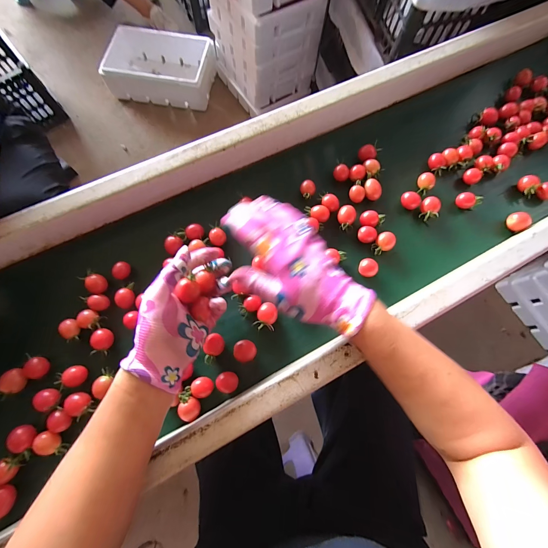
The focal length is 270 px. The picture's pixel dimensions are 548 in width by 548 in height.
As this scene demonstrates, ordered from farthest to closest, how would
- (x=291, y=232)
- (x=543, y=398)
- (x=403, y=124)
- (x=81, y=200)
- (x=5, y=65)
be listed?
(x=5, y=65) > (x=403, y=124) > (x=543, y=398) > (x=81, y=200) > (x=291, y=232)

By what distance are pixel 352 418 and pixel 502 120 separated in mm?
588

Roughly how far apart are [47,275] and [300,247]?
1.430 ft

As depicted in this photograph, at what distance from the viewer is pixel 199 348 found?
289 mm

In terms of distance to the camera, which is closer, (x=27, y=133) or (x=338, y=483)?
(x=338, y=483)

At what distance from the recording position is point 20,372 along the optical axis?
1.095 ft

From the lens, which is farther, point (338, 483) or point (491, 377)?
point (491, 377)

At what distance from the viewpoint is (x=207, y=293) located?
31.4cm

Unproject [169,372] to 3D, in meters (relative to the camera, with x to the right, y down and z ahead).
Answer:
(-0.103, 0.097, 0.262)

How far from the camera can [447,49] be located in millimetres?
454

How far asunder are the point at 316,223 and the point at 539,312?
0.968 m

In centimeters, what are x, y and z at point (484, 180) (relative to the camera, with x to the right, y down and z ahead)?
(37.0, -16.5, 46.8)

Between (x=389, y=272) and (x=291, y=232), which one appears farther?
(x=389, y=272)

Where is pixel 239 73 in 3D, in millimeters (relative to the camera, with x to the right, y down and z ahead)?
(-135, -780, 1035)

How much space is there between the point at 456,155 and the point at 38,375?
2.261 ft

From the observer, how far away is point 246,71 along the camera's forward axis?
3.122 ft

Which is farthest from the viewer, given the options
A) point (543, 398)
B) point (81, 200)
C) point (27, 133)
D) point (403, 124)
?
point (403, 124)

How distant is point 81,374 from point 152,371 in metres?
0.160

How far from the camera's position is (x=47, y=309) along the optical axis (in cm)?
46.6

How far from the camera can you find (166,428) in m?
0.337

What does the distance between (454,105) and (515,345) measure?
0.819 m

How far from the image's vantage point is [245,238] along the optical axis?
0.277 metres

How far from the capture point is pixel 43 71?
1.184m
